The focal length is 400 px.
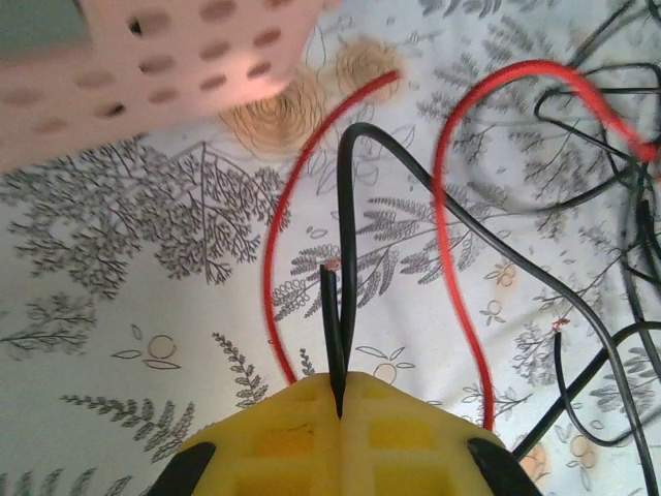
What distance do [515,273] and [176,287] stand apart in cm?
12.8

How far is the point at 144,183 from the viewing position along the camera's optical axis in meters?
0.13

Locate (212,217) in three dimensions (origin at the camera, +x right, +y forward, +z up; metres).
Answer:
(-0.040, 0.132, 0.010)

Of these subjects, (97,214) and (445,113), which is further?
(445,113)

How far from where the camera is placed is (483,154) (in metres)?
0.17

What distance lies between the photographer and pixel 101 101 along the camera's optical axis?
0.10 meters

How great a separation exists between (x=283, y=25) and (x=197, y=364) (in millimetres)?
99

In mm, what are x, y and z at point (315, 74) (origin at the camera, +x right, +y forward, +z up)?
(-7, 152, 66)

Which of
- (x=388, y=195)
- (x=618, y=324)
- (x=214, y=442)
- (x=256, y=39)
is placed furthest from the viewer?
(x=618, y=324)

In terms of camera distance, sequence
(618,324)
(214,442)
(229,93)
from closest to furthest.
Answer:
(214,442)
(229,93)
(618,324)

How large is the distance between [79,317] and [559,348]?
0.566 ft

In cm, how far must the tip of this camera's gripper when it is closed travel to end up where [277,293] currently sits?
4.9

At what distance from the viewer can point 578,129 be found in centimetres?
18.6

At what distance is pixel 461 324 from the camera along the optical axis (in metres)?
0.15

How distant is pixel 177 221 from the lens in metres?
0.13

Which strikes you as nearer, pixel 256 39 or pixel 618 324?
pixel 256 39

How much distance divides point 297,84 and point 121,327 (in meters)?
0.10

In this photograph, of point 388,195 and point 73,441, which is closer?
point 73,441

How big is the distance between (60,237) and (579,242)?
0.645ft

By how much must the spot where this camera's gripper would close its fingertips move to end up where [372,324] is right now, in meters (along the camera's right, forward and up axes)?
(0.012, 0.047, 0.008)

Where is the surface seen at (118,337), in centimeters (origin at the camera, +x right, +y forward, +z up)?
(-6.4, 11.8, -2.6)

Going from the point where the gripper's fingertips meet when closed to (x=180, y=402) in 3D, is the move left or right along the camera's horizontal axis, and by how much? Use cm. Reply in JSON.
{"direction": "left", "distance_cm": 4.8}

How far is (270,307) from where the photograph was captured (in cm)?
13.2

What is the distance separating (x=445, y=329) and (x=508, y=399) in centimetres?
3.7

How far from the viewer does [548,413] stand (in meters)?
0.15

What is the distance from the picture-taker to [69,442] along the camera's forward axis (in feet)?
0.36

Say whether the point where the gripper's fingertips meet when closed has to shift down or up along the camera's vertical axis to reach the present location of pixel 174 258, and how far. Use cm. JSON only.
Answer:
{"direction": "up", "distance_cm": 3.1}
